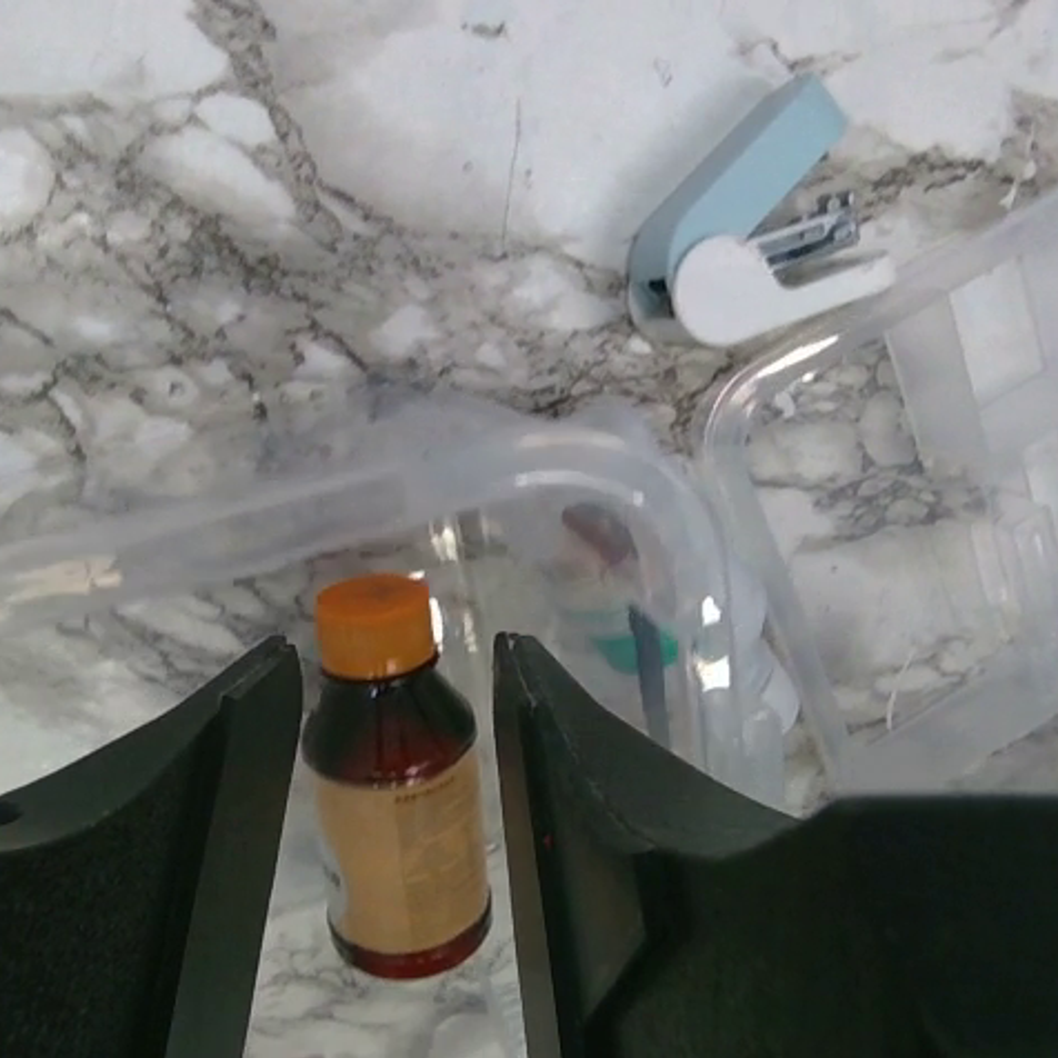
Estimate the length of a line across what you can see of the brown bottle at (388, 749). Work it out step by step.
Actual size ≈ 10.2 cm
Endpoints: (372, 574), (410, 979)
Size in the image = √((410 - 372)² + (979 - 574)²) = 407 px
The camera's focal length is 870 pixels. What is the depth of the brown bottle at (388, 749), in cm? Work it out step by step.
Depth = focal length × actual size / size in the image = 870 × 10.2 / 407 = 21.8 cm
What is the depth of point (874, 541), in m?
0.268
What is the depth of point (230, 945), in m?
0.096
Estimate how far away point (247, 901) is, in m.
0.106
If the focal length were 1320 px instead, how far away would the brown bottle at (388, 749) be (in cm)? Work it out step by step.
Depth = focal length × actual size / size in the image = 1320 × 10.2 / 407 = 33.1 cm
